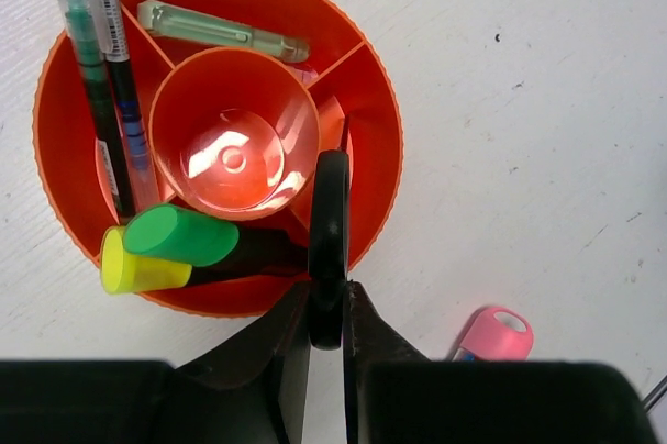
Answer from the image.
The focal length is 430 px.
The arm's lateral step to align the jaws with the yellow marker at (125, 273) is 0.07 metres left.
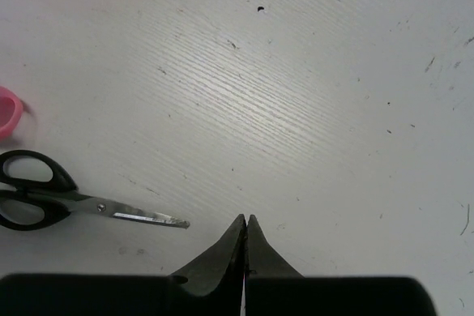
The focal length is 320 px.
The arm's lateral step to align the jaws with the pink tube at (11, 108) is 0.18 metres left.
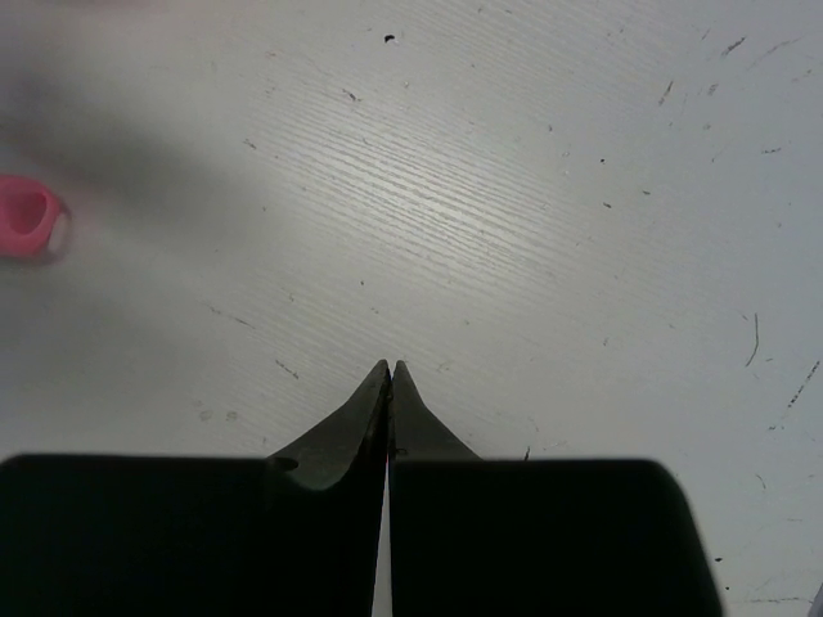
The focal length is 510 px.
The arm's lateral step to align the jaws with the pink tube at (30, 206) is 0.19 metres left.
